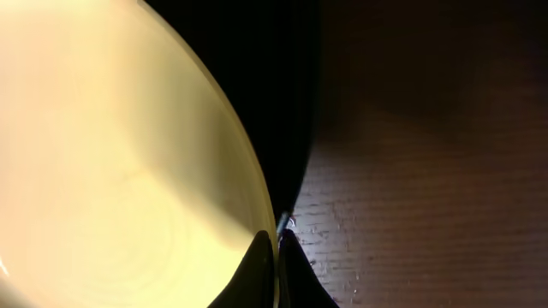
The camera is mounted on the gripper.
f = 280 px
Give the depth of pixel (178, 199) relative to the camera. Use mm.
108 millimetres

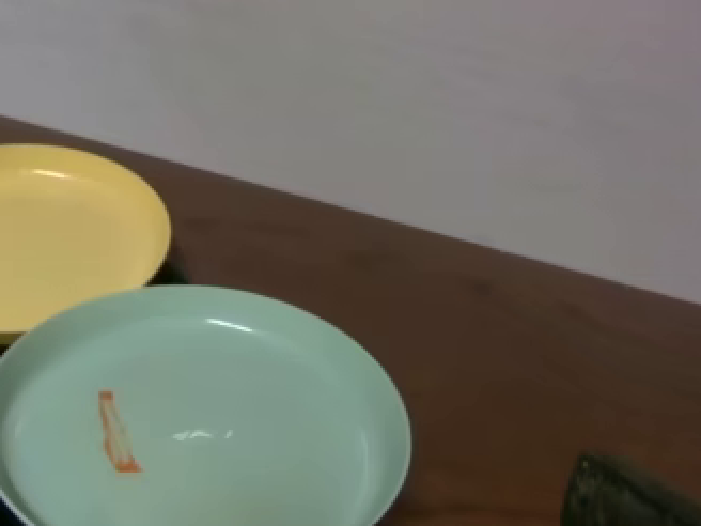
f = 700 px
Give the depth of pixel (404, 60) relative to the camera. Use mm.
564 millimetres

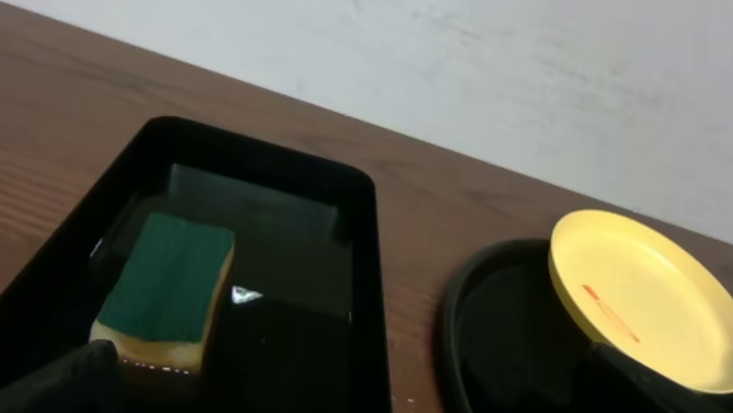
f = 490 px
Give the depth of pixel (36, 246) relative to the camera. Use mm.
292 millimetres

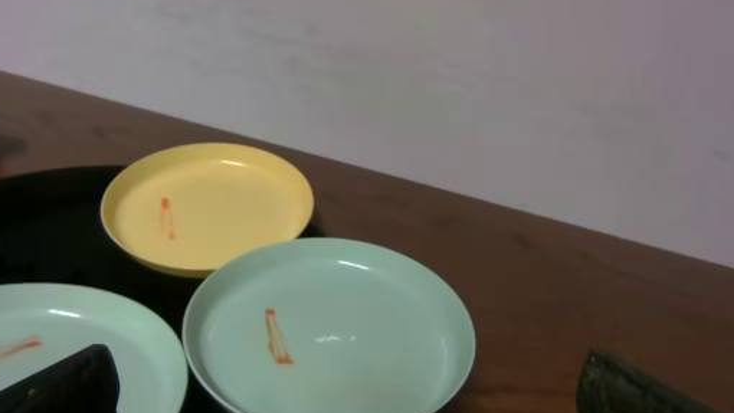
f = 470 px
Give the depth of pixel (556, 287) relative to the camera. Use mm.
465 millimetres

